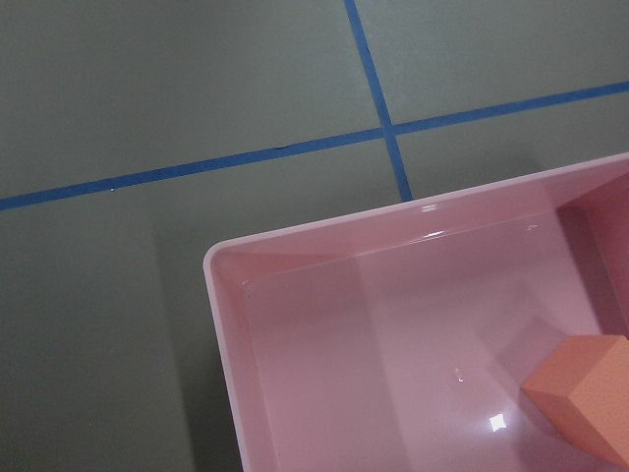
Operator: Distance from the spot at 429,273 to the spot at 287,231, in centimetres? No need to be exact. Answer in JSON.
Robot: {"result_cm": 15}
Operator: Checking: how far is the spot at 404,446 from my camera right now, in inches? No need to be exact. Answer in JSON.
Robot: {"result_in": 14}
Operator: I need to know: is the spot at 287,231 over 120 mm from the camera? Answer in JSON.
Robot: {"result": true}
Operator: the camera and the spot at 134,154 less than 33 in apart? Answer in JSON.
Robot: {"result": true}
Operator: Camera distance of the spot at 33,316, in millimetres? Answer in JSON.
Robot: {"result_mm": 362}
